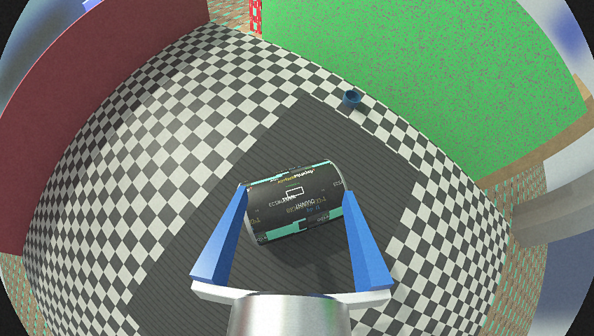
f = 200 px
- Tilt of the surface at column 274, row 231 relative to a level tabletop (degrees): 49°
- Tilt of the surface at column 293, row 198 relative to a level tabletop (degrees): 6°
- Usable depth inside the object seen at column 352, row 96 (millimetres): 13 mm
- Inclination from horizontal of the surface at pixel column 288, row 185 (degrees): 16°
